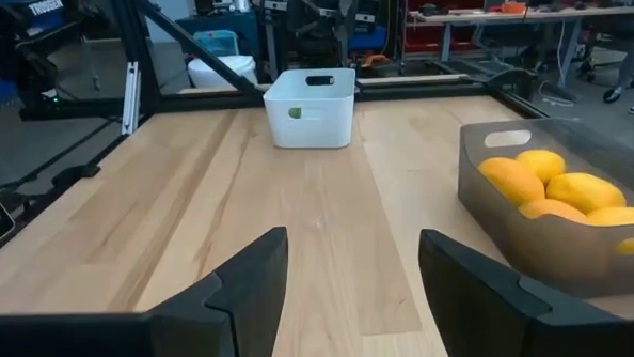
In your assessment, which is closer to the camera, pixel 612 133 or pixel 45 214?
pixel 45 214

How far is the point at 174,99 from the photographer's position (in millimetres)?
760

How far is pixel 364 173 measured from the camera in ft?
1.556

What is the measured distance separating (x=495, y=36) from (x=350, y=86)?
11.953ft

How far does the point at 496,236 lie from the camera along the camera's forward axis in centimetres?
33.1

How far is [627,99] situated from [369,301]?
4403 mm

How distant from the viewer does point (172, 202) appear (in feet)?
1.434

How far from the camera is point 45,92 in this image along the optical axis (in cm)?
73.7

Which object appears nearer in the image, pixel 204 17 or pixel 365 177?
pixel 365 177

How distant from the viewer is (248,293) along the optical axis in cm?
6.7

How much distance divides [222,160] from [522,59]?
13.365 feet

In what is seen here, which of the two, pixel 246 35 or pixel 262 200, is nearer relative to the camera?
pixel 262 200

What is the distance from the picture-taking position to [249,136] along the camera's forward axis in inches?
24.27

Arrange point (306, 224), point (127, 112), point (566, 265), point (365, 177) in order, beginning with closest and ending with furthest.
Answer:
point (566, 265) < point (306, 224) < point (365, 177) < point (127, 112)

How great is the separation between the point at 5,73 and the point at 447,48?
3.475 metres

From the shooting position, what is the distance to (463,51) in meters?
3.628

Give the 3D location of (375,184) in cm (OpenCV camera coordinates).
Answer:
(7.6, 0.8, 44.7)

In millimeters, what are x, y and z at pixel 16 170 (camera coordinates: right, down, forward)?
(-2156, -57, 2487)

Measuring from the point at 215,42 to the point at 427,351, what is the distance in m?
2.869

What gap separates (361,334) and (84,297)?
0.246 metres

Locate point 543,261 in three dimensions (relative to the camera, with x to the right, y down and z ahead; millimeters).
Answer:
(181, 66, 269)

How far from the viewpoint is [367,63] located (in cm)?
236.8

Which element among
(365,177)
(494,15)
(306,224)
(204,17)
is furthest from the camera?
(494,15)
